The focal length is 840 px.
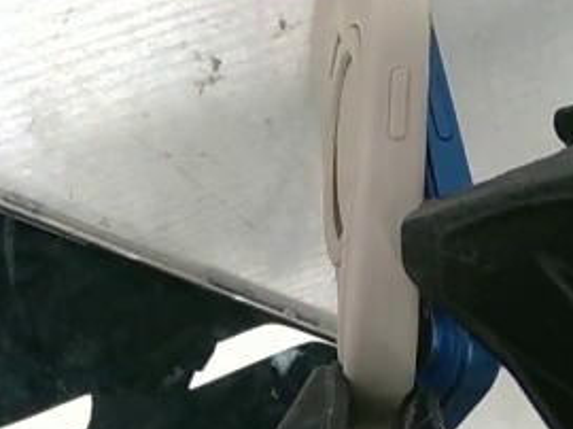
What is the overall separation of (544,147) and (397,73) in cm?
16.1

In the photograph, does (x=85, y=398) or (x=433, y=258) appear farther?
(x=85, y=398)

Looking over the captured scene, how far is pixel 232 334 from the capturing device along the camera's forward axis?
0.27 m

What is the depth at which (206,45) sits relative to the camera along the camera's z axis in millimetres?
262

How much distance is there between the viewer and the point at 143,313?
0.869 feet

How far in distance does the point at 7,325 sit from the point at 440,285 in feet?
0.56

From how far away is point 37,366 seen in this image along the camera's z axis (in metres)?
0.26

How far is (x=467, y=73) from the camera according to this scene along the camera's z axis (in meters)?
0.27

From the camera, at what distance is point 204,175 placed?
0.27 m

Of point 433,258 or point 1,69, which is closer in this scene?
point 433,258

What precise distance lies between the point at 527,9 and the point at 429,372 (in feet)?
0.56

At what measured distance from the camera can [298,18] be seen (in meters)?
0.26

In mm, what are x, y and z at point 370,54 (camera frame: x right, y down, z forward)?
(14, -25, 136)

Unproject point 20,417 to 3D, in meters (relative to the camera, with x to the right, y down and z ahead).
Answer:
(-0.081, 0.063, 0.265)

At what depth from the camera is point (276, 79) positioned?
26.6 cm

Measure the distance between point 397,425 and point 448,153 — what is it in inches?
2.09

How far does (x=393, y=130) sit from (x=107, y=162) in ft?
0.48

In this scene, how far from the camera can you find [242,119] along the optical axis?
26.6 cm

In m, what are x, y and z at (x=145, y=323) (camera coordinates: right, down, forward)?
(-0.043, 0.034, 0.265)

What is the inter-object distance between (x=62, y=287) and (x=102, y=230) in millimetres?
21
